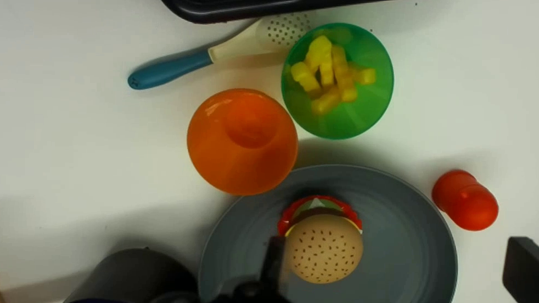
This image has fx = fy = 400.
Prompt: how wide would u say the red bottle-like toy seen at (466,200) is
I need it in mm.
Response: My estimate is 39 mm.

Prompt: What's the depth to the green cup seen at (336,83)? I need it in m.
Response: I'd estimate 0.334 m.

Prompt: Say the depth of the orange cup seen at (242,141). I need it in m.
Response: I'd estimate 0.362 m.

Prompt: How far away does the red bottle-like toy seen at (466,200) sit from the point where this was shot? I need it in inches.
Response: I'd estimate 13.6 in.

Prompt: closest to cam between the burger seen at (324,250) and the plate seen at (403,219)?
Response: The nearer one is the burger.

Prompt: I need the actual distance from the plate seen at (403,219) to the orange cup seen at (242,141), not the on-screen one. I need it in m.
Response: It comes to 0.172 m.

